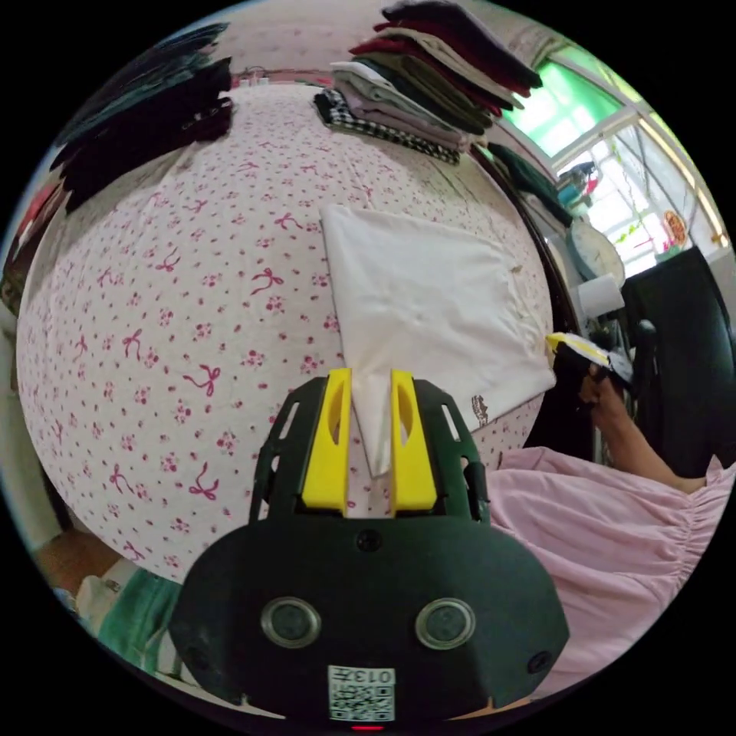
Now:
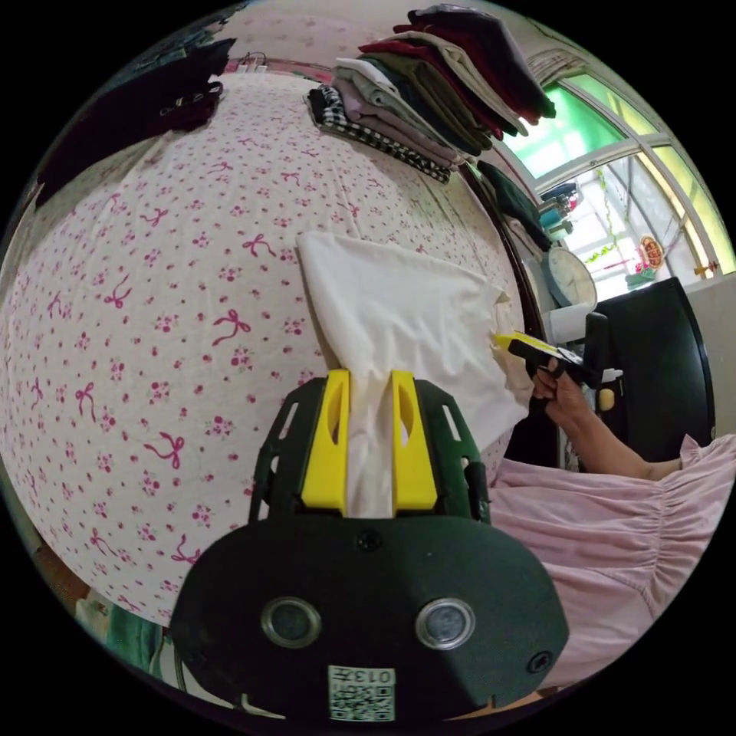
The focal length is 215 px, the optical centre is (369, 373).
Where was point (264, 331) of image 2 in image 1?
[295, 283]
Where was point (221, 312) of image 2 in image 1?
[258, 270]
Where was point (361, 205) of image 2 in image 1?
[374, 187]
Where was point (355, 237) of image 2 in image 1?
[371, 210]
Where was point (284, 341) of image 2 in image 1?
[311, 291]
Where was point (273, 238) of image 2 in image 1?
[299, 216]
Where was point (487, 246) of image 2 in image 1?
[505, 221]
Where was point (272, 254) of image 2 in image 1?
[299, 227]
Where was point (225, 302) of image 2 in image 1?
[262, 263]
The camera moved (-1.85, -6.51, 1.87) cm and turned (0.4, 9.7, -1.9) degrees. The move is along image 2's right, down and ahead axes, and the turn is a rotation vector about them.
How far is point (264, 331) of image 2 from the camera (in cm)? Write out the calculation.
Match in image 1: (295, 283)
Lens distortion: too large to triangulate
Estimated depth ≈ 19.5 cm
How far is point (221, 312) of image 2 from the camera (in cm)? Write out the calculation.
Match in image 1: (258, 270)
Lens distortion: too large to triangulate
Estimated depth ≈ 17.4 cm
